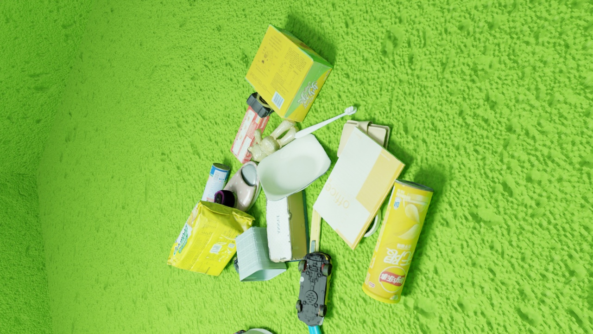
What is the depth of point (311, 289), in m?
0.89
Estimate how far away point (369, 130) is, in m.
0.86
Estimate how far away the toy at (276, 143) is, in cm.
106.2
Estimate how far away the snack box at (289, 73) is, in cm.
103.7
